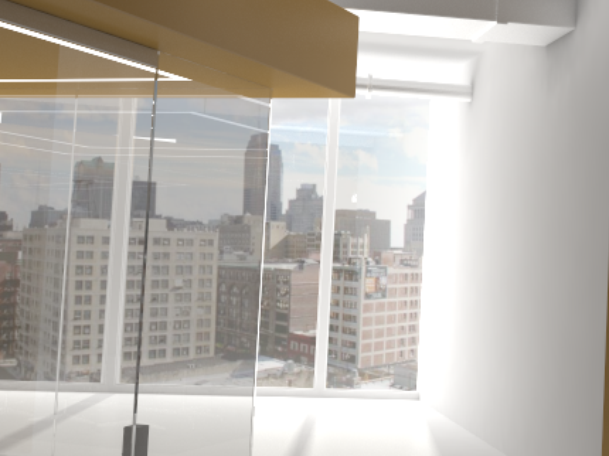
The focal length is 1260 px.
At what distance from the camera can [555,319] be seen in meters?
11.3

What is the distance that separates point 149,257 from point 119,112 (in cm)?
104

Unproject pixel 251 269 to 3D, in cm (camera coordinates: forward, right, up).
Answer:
(1011, -41, -33)

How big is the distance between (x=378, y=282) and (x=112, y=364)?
32.0 feet

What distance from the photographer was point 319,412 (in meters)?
16.0

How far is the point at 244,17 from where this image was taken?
8783 mm

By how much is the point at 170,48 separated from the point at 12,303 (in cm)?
216

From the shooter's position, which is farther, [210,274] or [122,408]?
[210,274]

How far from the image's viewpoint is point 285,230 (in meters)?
17.8

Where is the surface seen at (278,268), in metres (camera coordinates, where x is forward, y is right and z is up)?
(17.77, -0.35, -0.56)

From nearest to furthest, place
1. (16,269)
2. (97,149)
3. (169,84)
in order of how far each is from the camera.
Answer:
(16,269) → (97,149) → (169,84)

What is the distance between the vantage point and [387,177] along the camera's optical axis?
17.9m

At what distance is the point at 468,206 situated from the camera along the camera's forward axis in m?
15.3

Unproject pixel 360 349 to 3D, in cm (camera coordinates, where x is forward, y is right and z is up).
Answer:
(1784, 80, -171)

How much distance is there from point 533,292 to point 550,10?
278 centimetres

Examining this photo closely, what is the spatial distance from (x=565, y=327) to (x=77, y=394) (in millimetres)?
4716

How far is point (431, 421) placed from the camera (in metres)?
15.5

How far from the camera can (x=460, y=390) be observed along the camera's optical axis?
49.7ft

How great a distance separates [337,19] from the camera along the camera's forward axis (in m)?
10.2

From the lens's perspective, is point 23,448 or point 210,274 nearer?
point 23,448

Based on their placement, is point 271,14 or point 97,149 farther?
point 271,14

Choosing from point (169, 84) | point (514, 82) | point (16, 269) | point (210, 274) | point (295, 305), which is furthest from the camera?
point (295, 305)

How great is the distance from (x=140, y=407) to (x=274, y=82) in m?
2.80
